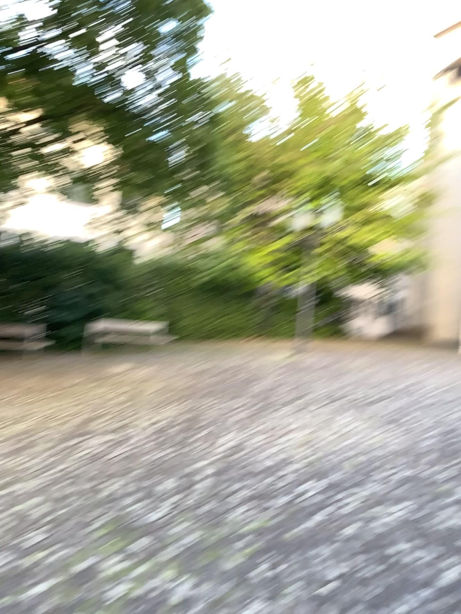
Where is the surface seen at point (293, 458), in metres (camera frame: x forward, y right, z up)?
(4.27, 0.53, -1.32)

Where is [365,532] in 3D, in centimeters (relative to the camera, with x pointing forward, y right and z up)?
(291, 77, -133)

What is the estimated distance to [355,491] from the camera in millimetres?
3539

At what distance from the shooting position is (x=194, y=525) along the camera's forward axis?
9.76ft

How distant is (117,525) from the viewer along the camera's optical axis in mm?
2973

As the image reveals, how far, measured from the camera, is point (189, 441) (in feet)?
15.5

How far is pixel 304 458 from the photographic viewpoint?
168 inches

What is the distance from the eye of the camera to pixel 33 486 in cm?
355

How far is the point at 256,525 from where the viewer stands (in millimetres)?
2980

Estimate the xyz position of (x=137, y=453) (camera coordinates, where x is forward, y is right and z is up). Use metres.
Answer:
(4.34, -0.79, -1.30)

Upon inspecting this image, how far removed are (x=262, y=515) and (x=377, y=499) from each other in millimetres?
848

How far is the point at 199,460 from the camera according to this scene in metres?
4.18

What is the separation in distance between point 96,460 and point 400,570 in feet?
8.28

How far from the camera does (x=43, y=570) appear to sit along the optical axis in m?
2.47
